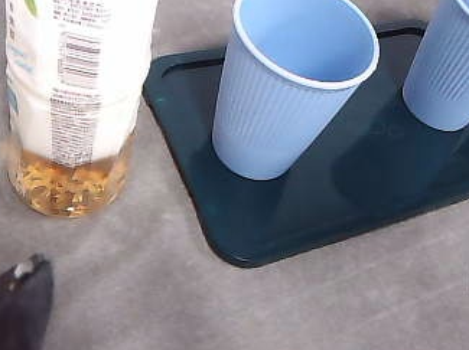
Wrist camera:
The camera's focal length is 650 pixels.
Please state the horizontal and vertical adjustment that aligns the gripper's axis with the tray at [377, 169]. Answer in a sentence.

Aligning the claw with the tray at [377, 169] in the gripper's frame takes 0.075 metres right and 0.120 metres down.

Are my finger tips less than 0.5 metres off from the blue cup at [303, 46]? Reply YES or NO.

YES

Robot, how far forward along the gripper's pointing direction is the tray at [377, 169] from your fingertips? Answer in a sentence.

The tray at [377, 169] is 0.298 metres ahead.

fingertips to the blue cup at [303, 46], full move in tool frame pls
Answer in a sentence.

Shift 0.023 metres right, 0.031 metres down and 0.285 metres forward.

